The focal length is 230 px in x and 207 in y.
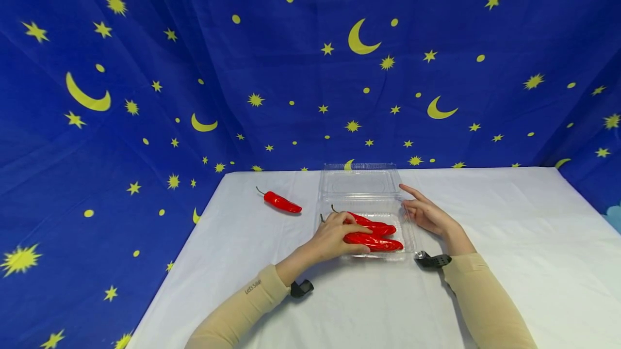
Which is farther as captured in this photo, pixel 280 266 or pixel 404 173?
pixel 404 173

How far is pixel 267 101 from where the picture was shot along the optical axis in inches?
22.74

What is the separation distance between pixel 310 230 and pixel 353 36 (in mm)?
499

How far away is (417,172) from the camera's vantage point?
0.69 m

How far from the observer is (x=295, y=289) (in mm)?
429

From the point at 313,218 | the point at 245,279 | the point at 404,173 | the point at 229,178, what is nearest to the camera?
the point at 245,279

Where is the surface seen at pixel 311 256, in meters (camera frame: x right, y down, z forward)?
(-0.002, 0.168, 0.421)

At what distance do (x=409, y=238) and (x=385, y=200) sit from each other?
0.13m

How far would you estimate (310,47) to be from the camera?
0.48 meters

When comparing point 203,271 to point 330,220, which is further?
point 203,271

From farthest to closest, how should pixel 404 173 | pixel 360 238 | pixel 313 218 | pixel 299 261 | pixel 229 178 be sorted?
pixel 229 178 → pixel 404 173 → pixel 313 218 → pixel 360 238 → pixel 299 261

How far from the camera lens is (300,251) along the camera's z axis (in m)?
0.43

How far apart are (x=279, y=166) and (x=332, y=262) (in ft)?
1.27

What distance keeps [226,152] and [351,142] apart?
0.40m

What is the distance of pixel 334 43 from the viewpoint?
0.48m

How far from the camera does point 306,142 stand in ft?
2.24

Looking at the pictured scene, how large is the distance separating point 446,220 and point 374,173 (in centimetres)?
26.9

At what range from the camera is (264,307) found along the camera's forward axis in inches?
15.34

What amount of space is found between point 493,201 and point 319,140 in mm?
500

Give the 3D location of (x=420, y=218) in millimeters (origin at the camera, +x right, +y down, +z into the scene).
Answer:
(262, 119, 554)

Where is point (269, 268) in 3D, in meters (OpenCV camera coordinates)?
(-0.078, 0.188, 0.414)

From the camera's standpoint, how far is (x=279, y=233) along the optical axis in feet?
1.93

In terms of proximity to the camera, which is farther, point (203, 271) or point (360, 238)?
point (203, 271)
